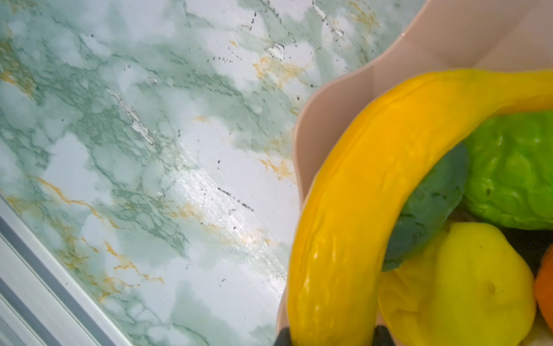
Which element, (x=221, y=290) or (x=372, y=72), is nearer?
(x=372, y=72)

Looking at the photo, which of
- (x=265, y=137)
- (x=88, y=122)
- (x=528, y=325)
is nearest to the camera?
(x=528, y=325)

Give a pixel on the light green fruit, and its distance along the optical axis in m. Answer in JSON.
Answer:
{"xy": [547, 164], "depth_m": 0.101}

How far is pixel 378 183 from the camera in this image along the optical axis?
0.247 ft

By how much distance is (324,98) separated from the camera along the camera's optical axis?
127 mm

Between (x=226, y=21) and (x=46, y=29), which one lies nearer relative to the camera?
(x=226, y=21)

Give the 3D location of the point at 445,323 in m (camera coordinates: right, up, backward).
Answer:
(0.066, -0.055, -0.106)

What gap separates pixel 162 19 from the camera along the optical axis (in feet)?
0.688

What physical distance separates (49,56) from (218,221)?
0.498 ft

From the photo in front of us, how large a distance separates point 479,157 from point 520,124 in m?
0.019

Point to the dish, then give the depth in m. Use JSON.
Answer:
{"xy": [525, 7], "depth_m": 0.121}

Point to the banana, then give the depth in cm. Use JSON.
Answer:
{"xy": [339, 238], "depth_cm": 7.5}

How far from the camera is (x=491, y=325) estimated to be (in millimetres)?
102

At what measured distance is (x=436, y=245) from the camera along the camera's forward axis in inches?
4.51

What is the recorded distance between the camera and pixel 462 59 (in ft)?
0.463

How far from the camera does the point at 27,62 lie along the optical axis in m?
0.231

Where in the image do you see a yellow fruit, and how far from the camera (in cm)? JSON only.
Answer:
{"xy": [465, 298], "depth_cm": 10.3}

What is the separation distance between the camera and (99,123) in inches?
8.79

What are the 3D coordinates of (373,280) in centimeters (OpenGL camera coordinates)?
(2.6, -2.6, -7.5)

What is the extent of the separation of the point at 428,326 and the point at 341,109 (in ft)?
0.305

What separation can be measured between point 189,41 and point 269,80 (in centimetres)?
5.8

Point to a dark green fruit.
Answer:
[427, 206]
